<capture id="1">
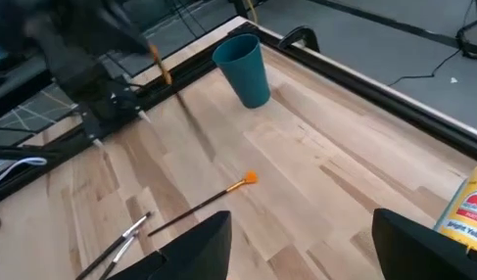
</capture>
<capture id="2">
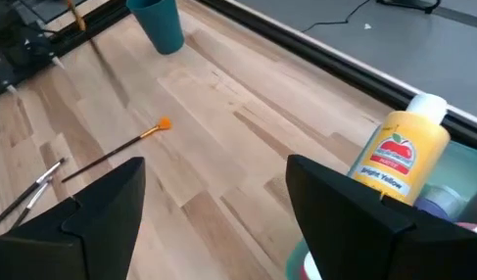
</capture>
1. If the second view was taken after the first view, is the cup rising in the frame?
yes
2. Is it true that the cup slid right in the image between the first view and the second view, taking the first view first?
no
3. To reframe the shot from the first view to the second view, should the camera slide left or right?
right
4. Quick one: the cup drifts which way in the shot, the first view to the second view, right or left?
left
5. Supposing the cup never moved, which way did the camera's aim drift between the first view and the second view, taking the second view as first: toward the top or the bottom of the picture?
the top
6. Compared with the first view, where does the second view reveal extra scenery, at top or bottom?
bottom
